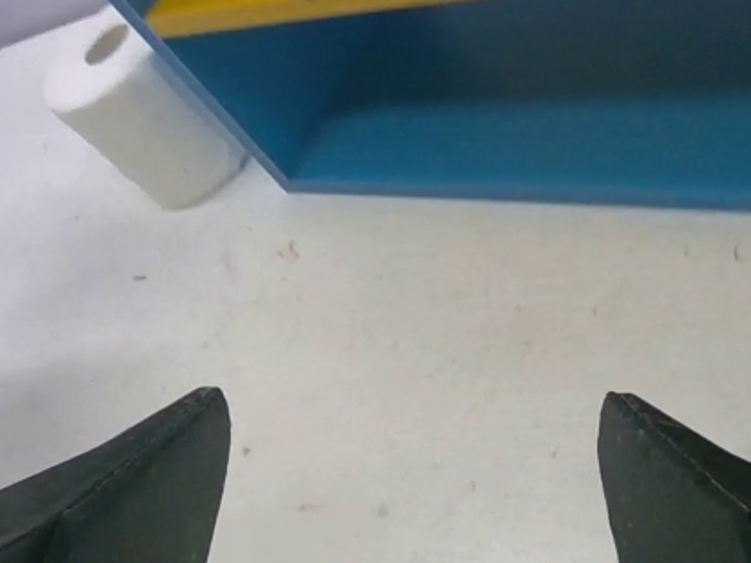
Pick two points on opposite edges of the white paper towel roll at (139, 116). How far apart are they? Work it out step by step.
True span ≈ 13.5 cm
Edges: (67, 44), (212, 190)
Span in pixels = sqrt((212 - 67)^2 + (190 - 44)^2) = 206 px
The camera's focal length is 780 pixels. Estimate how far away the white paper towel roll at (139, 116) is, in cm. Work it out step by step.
Depth = focal length * true span / span in pixels = 780 * 13.5 / 206 = 51.1 cm
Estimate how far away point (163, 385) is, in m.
0.459
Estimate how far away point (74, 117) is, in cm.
48.1
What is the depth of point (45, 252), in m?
0.600
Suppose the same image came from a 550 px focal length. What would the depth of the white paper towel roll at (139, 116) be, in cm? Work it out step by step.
Depth = focal length * true span / span in pixels = 550 * 13.5 / 206 = 36.0 cm
